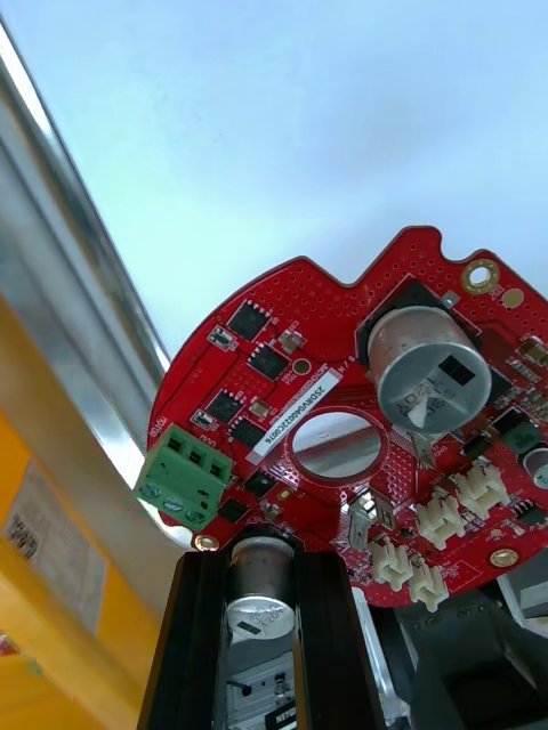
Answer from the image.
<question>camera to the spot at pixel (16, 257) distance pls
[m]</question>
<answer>about 0.146 meters</answer>
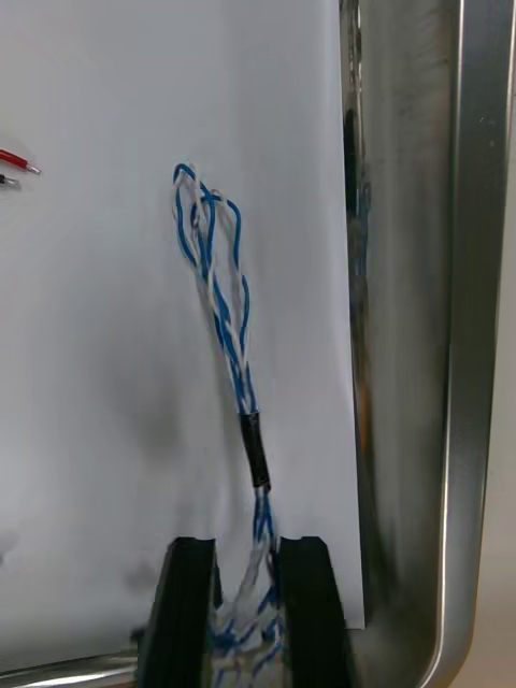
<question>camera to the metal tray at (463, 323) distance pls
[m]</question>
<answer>about 0.089 meters</answer>
